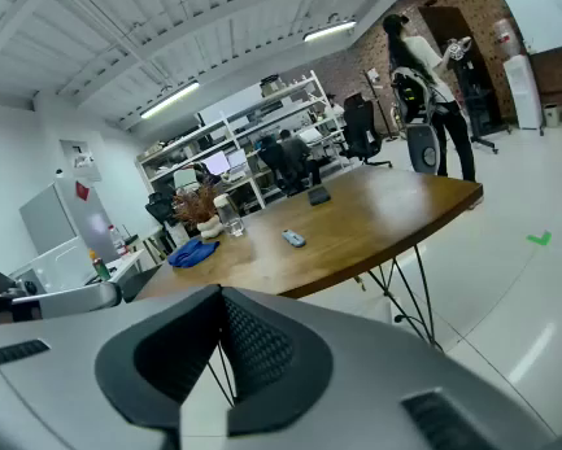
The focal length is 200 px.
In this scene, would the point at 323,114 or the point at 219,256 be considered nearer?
the point at 219,256

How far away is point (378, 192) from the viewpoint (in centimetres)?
58.9

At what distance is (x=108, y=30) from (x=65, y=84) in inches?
40.57

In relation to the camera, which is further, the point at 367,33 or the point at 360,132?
the point at 367,33

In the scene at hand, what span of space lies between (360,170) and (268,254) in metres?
0.587

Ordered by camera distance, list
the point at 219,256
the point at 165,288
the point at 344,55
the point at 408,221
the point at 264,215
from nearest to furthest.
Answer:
the point at 408,221 → the point at 165,288 → the point at 219,256 → the point at 264,215 → the point at 344,55

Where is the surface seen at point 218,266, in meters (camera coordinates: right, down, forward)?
(-0.179, 0.127, 0.563)

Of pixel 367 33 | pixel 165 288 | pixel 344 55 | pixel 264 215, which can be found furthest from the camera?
pixel 344 55

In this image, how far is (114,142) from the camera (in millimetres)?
2304

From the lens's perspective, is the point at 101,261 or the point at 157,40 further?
the point at 157,40

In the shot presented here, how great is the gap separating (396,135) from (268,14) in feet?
11.070

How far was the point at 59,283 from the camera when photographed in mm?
554

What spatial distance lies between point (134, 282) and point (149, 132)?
3.445 metres

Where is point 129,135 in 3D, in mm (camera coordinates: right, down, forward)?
(-3024, -1782, 2914)

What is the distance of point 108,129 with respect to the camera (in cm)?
217.6

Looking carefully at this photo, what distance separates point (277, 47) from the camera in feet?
9.520

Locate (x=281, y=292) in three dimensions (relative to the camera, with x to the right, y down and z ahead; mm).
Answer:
(3, 128, 377)

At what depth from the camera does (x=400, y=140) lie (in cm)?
359.8

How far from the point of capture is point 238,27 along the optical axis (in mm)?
1973

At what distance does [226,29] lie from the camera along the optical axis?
1.884 metres

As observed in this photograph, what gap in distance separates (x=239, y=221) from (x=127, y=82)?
9.998ft

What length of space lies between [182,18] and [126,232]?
2.808m

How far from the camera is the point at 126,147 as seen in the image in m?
2.682
